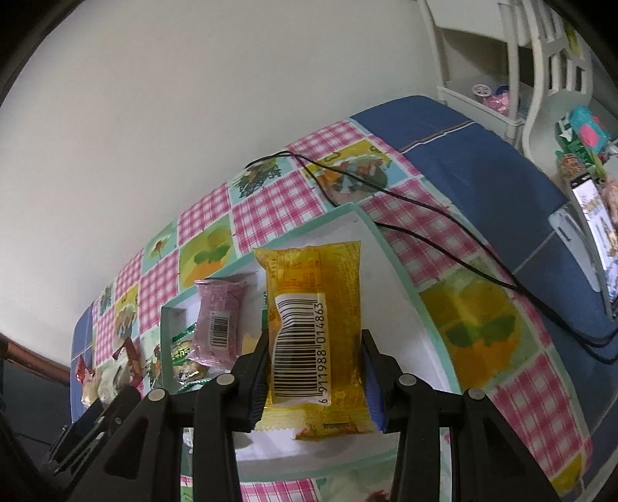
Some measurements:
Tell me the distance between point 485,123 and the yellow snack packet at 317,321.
0.49 metres
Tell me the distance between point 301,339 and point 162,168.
0.44 metres
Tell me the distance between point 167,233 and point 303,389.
0.45 metres
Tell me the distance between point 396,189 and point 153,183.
0.43 metres
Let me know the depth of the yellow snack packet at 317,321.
0.10 metres
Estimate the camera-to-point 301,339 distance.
0.09 metres
